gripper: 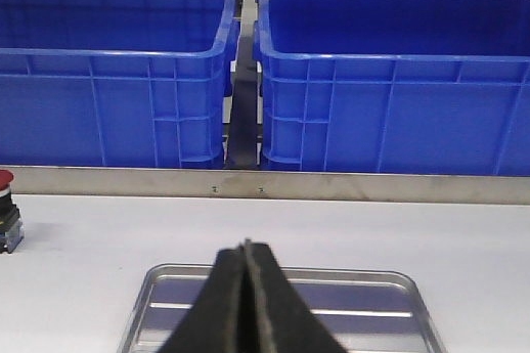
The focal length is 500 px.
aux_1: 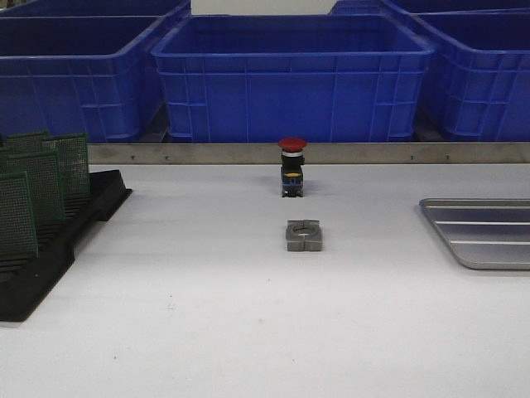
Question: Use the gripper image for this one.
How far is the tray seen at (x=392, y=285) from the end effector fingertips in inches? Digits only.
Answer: 14.5

